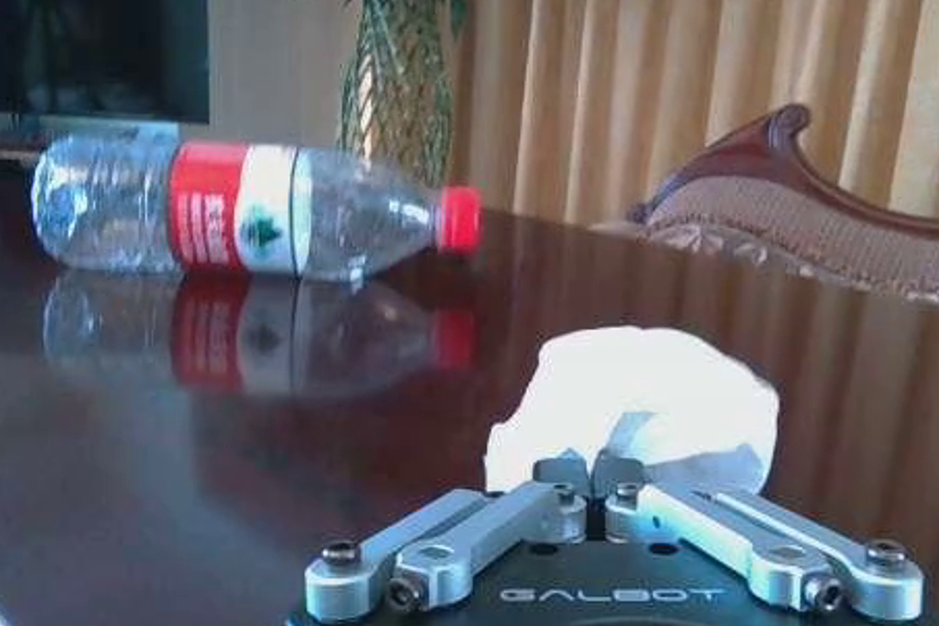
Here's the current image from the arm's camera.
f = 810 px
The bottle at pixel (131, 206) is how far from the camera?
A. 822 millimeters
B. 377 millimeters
B
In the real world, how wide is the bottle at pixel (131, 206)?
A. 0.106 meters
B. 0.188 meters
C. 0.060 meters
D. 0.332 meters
C
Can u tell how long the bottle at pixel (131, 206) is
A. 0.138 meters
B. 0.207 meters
B
